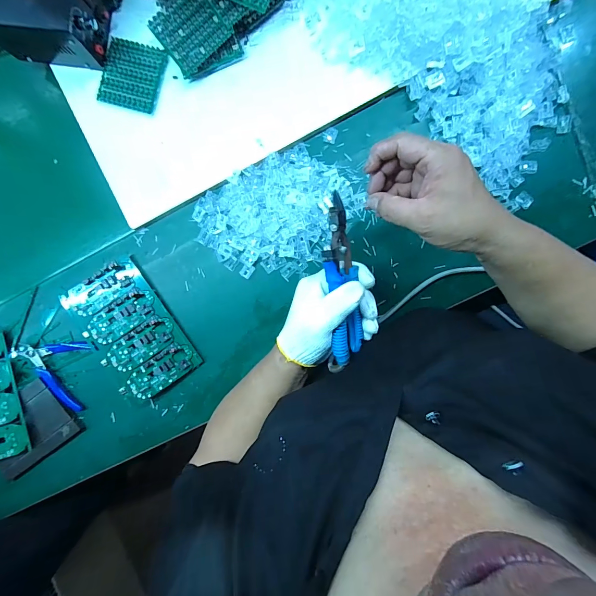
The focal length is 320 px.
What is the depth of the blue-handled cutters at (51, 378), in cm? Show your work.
Opposite edges: (11, 349), (91, 349)
Physical size ≈ 11.5 cm
Size in pixels = 91 − 11 = 80 px
Distance = focal length × physical size ÷ size in pixels = 320 × 11.5 ÷ 80 = 46.0 cm
